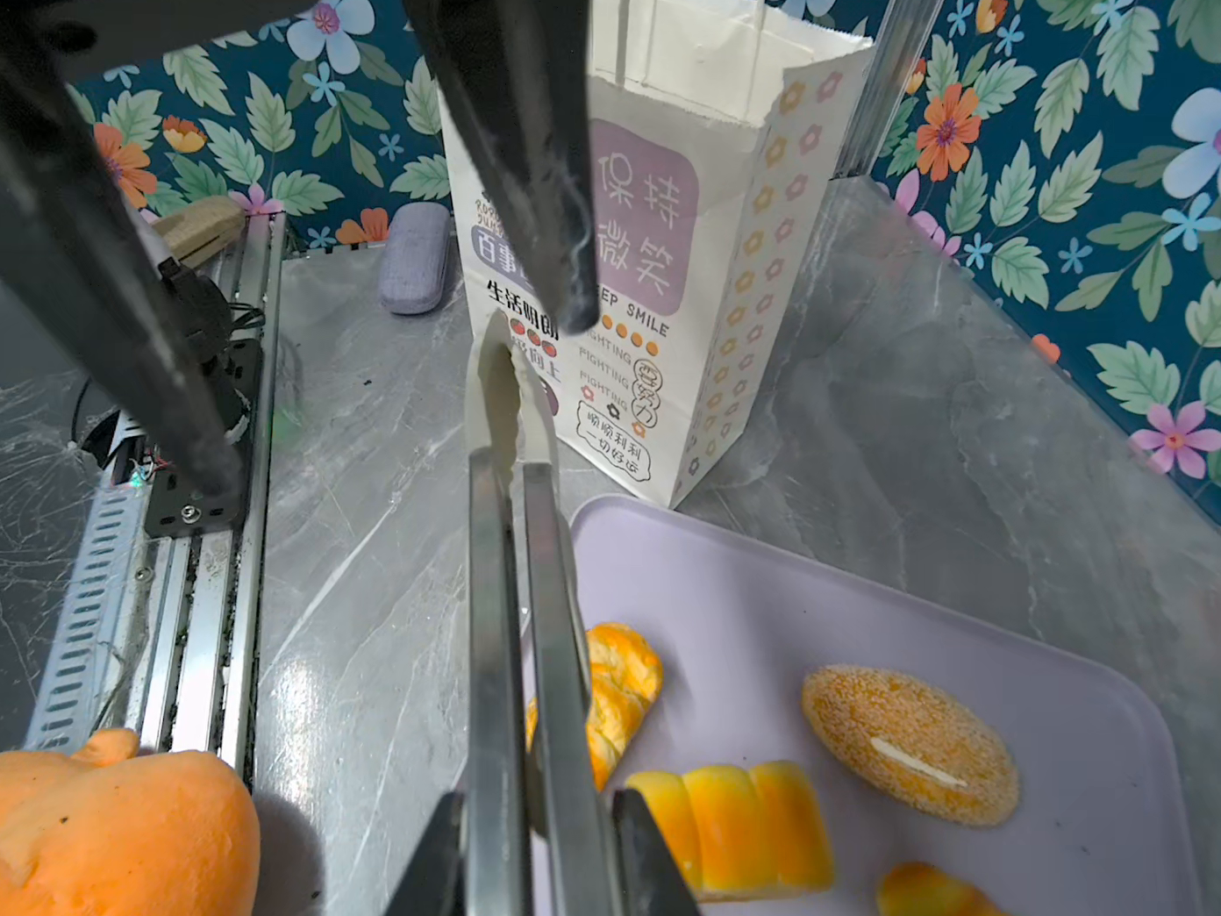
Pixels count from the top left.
### Camera's view: is rightward or leftward the way to push the twisted roll so it ends up touching the bun?
(A) rightward
(B) leftward
(A) rightward

### Which side of the twisted roll, right or left from the camera's view, is farther from the bun for a hand to reach in?
(A) left
(B) right
(A) left

